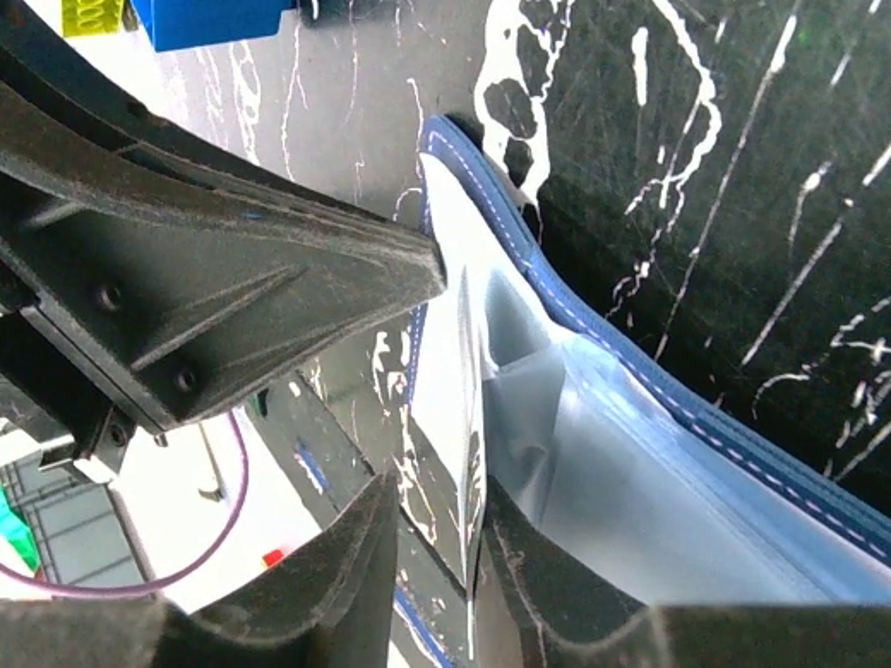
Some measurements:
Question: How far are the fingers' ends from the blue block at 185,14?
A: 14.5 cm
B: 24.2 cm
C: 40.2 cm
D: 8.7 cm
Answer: A

